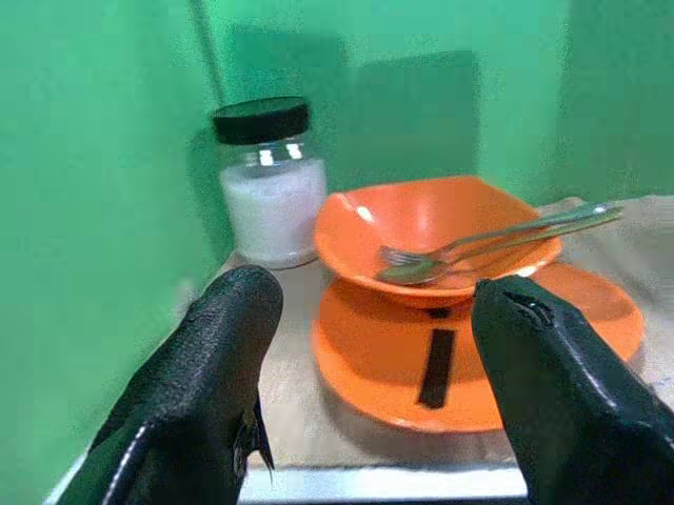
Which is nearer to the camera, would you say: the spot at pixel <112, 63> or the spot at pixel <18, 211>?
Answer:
spot at pixel <18, 211>
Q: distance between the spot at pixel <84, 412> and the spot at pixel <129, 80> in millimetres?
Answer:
240
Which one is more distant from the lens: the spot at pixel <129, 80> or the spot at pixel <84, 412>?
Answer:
spot at pixel <129, 80>
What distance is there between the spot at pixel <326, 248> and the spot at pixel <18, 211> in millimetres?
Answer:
191
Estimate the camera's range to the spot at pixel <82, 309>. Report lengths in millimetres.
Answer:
275
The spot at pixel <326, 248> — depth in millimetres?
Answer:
323
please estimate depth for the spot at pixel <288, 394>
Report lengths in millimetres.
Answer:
282
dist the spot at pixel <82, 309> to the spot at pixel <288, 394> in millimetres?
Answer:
144
